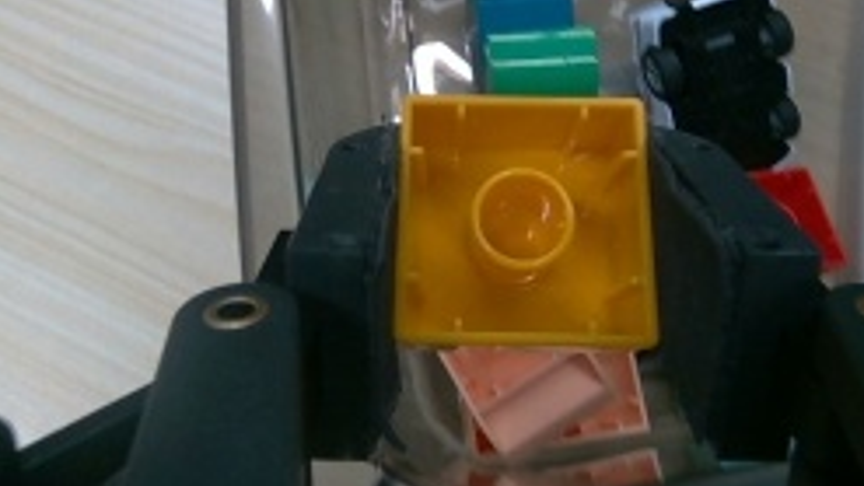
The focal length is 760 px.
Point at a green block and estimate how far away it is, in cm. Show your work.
Location: (540, 61)
Edge pixels: (487, 62), (596, 62)
Size in pixels = 596 − 487 = 109 px
True size ≈ 3.3 cm
Depth = focal length × true size / size in pixels = 760 × 3.3 / 109 = 23.0 cm
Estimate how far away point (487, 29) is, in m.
0.25
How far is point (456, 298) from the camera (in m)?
0.09
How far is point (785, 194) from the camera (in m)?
0.23
